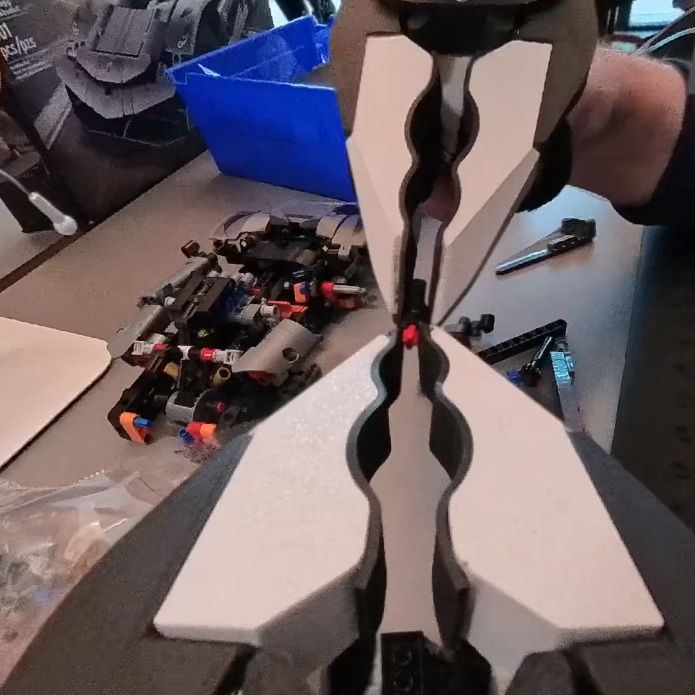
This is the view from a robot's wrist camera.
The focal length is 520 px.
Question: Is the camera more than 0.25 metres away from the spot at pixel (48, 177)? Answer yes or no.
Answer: yes

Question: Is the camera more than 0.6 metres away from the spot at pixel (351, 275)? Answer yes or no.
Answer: no

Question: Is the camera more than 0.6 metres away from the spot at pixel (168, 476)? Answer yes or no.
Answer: no

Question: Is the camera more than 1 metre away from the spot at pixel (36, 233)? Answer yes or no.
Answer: no

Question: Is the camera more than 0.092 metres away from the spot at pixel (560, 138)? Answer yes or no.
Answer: yes

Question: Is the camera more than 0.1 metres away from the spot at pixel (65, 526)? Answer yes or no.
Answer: yes

